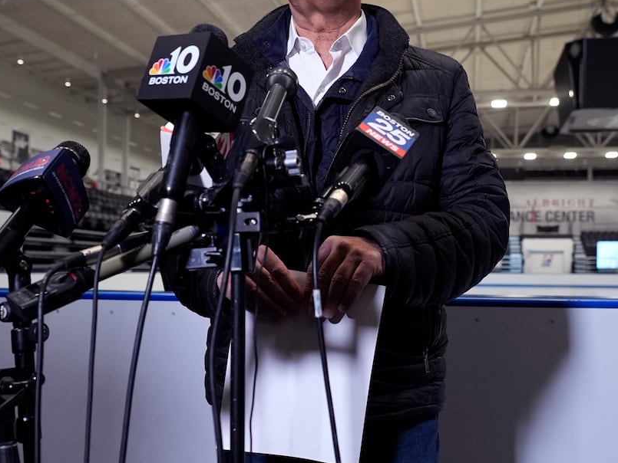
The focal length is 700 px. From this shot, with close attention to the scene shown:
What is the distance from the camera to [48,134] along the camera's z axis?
15.0m

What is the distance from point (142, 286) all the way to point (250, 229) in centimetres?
151

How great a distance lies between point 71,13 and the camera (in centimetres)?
1149

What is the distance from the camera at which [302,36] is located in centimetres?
102

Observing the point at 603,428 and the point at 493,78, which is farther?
the point at 493,78

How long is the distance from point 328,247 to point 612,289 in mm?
1631

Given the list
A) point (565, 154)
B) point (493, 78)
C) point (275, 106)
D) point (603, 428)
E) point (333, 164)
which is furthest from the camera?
point (565, 154)

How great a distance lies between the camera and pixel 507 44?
13.8 meters

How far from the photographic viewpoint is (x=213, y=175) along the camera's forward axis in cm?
69

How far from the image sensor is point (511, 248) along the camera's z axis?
12.0 meters

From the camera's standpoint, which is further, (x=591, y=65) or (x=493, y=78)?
(x=493, y=78)

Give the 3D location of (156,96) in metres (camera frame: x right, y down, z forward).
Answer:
(-0.13, -0.12, 0.61)

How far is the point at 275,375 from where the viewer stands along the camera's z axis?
2.77 feet

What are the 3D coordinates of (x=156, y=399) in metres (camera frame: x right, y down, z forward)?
(-0.37, 0.41, 1.71)

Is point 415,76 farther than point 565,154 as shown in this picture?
No

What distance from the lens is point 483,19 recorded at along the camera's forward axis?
12.0 metres

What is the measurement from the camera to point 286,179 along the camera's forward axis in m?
0.67

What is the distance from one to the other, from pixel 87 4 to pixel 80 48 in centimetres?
233

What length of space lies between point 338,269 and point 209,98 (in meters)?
0.24

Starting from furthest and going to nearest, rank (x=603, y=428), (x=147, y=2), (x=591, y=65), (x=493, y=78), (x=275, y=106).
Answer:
(x=493, y=78), (x=147, y=2), (x=591, y=65), (x=603, y=428), (x=275, y=106)

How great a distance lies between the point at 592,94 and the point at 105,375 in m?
6.95

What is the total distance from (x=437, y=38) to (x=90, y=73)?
7.13 meters

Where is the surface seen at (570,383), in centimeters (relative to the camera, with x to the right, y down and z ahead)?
(57, 33, 153)
